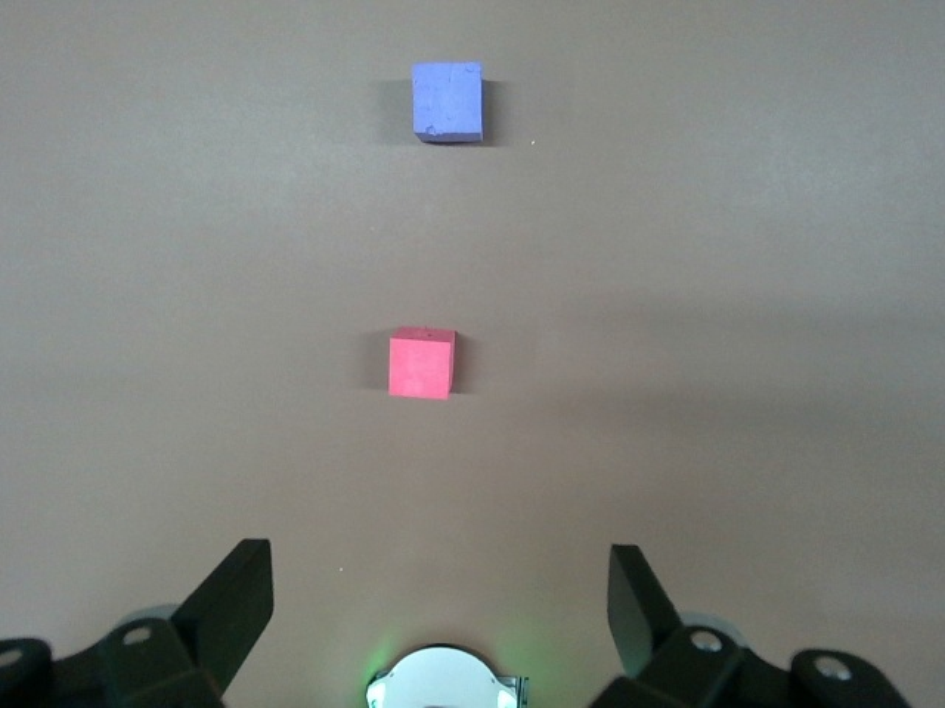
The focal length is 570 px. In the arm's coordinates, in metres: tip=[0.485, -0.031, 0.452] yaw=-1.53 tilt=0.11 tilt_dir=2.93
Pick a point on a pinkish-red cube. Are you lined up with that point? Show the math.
Pinkish-red cube: pixel (421, 363)
Going straight down, the gripper lands at: (479, 333)
Gap right in the picture ≈ -0.057 m
Gap up in the picture ≈ -0.021 m
Picture right, in the arm's axes = (cos(yaw), sin(yaw)) = (cos(-1.53), sin(-1.53)) = (0.041, -0.999)
Picture up, in the arm's axes = (-sin(yaw), cos(yaw)) = (0.999, 0.041)
Move = gap right × picture right + gap up × picture up = -0.057 × (0.041, -0.999) + (-0.021) × (0.999, 0.041) = (-0.023, 0.056) m
New position = tip + move = (0.485, -0.031) + (-0.023, 0.056) = (0.462, 0.025) m
Distance to move = √((-0.023)² + 0.056²) = 0.061 m
Lined up (within 0.02 m)? 0.061 ≥ 0.02, so no
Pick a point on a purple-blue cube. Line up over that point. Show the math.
Purple-blue cube: pixel (446, 102)
Going straight down, the gripper lands at: (479, 333)
Gap right in the picture ≈ -0.024 m
Gap up in the picture ≈ 0.218 m
Picture right, in the arm's axes = (cos(yaw), sin(yaw)) = (cos(-1.53), sin(-1.53)) = (0.041, -0.999)
Picture up, in the arm's axes = (-sin(yaw), cos(yaw)) = (0.999, 0.041)
Move = gap right × picture right + gap up × picture up = -0.024 × (0.041, -0.999) + 0.218 × (0.999, 0.041) = (0.217, 0.033) m
New position = tip + move = (0.485, -0.031) + (0.217, 0.033) = (0.702, 0.002) m
Distance to move = √(0.217² + 0.033²) = 0.219 m
Already lined up (within 0.02 m)? 0.219 ≥ 0.02, so no
